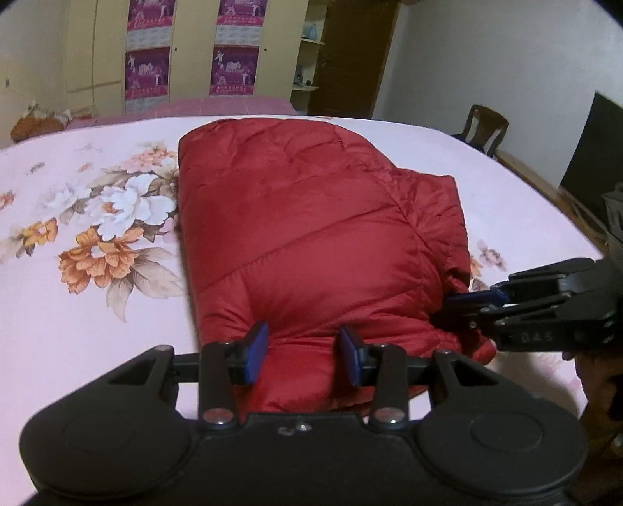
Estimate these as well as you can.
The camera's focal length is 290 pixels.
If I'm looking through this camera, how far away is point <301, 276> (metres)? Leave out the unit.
0.15

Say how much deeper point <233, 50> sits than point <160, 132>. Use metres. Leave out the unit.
1.39

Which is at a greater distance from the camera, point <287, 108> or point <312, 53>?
point <312, 53>

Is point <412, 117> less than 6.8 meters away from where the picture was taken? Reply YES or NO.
YES

